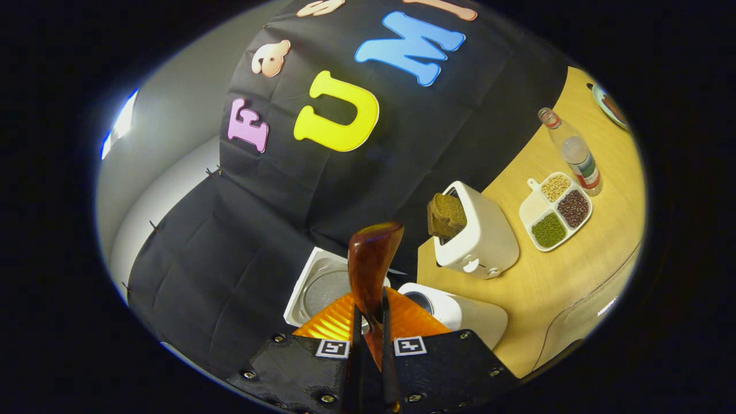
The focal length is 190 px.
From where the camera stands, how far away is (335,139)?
63.1cm

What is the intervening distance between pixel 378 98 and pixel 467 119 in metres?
0.305

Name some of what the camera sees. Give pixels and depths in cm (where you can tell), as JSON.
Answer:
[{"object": "spoon", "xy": [371, 261], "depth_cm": 8.9}, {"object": "plastic bottle", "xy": [572, 152]}, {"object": "chopstick holder", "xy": [464, 314]}]

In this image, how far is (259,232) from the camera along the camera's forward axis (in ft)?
2.881

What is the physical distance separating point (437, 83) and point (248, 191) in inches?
44.08

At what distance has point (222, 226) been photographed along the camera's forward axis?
78.6 centimetres

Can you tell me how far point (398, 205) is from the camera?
75.4cm

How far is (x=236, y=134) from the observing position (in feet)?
2.298

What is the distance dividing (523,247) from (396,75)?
66.4 cm

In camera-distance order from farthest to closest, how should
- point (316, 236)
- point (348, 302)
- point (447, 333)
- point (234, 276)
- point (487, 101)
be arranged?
point (316, 236), point (234, 276), point (487, 101), point (348, 302), point (447, 333)

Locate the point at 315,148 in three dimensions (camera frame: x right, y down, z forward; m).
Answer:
(-0.217, -0.282, 0.676)

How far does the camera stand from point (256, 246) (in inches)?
32.47

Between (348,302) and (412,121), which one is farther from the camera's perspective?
(412,121)

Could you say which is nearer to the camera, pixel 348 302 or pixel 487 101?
pixel 348 302

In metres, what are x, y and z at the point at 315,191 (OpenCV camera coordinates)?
(-0.246, -0.096, 0.809)

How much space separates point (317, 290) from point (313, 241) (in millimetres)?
641

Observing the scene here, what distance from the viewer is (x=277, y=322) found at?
63.5cm

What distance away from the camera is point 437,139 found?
55.1 centimetres
